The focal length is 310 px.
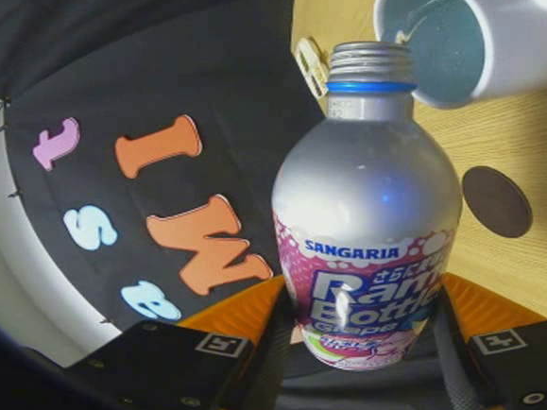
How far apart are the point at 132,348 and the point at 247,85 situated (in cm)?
71.6

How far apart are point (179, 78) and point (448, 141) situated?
2.183 feet

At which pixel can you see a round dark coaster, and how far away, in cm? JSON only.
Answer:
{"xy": [497, 201], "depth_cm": 19.1}

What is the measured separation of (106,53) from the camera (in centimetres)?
65.5

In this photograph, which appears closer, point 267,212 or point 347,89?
point 347,89

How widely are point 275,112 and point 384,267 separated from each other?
2.249 feet

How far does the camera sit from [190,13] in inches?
24.68

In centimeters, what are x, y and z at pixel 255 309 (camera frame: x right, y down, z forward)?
(-0.8, 4.5, 11.1)

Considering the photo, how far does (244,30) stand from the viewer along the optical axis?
0.64 meters

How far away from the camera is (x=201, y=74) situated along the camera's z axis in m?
0.68

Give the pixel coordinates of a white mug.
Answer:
(495, 34)

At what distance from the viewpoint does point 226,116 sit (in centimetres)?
71.2

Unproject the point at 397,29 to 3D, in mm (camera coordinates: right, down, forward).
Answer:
(45, -79, 96)

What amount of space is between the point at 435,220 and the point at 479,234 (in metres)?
0.21

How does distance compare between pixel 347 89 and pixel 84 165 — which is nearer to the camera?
pixel 347 89

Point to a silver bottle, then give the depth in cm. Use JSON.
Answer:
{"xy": [365, 211], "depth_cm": 7.6}

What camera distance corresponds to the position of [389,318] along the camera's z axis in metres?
0.10

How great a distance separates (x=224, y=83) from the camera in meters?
0.69

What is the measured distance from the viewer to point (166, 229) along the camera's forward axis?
0.79 m
